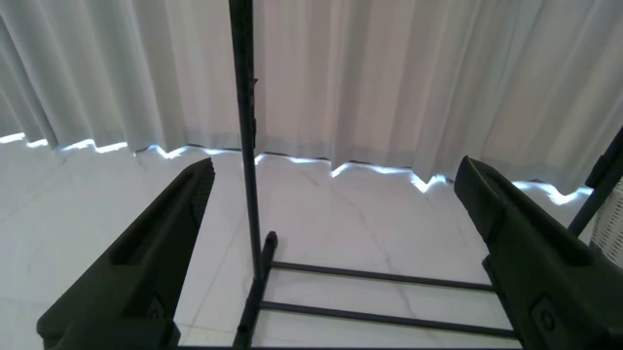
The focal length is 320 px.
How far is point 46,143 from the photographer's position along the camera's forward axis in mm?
1521

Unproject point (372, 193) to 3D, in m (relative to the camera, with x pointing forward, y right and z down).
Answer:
(1.337, 0.261, 0.073)

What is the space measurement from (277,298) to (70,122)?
134.1cm

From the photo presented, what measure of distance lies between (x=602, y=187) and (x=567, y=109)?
760 millimetres

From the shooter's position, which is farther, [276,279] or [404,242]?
[404,242]

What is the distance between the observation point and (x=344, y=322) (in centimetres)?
85.5

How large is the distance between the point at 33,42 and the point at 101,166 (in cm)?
56.3

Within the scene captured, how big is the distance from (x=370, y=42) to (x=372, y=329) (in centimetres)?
98.9

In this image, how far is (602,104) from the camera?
1.180 metres

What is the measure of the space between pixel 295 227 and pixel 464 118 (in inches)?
32.18

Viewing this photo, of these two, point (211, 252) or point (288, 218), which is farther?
point (288, 218)

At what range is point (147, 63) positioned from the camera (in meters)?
1.267

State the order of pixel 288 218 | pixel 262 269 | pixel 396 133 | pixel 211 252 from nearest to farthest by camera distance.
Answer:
pixel 262 269 < pixel 211 252 < pixel 288 218 < pixel 396 133

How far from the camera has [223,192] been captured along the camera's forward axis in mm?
1290

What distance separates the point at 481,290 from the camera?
0.958 m

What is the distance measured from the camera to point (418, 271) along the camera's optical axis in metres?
1.016

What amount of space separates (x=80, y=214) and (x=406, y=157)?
4.397 feet

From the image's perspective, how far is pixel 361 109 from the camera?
1347mm

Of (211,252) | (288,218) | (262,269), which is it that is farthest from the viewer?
(288,218)

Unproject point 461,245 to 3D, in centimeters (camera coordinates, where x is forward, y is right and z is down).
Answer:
(112.1, 53.8, 24.5)

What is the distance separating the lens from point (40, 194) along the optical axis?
1.224 m

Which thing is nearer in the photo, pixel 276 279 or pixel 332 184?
pixel 276 279

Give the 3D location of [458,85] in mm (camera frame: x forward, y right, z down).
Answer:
(1216, 574, -356)
